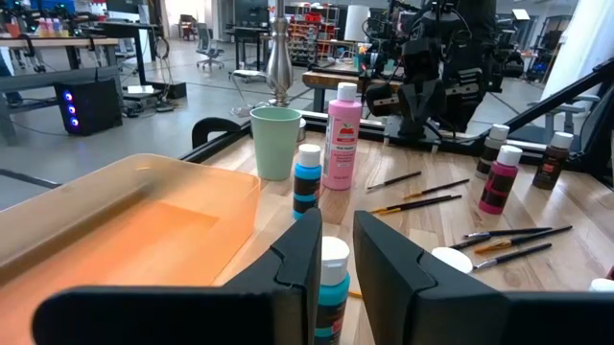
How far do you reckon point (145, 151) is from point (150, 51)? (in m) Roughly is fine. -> about 2.42 metres
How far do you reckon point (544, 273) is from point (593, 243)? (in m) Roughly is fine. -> about 0.13 metres
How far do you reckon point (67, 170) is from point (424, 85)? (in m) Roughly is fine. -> about 2.64 metres
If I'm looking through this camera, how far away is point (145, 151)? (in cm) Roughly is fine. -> about 266 centimetres
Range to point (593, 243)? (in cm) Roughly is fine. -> about 41 centimetres
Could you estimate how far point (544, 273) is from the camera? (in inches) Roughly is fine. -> about 14 inches
